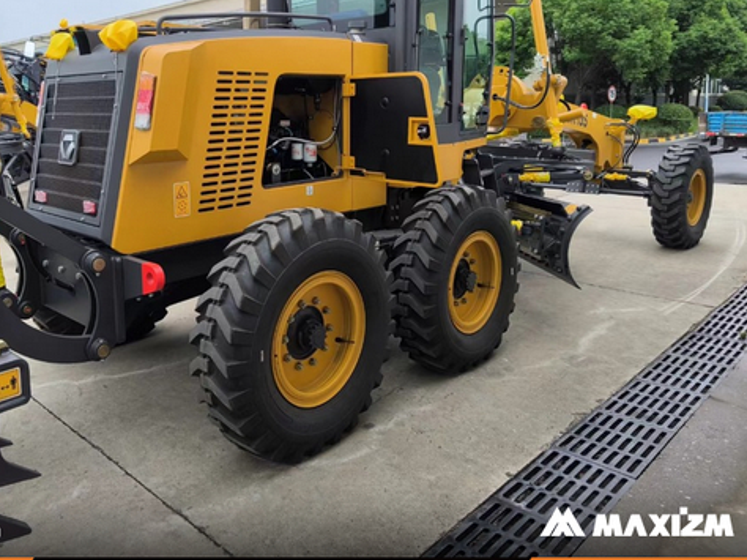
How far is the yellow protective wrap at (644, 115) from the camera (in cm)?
747.3
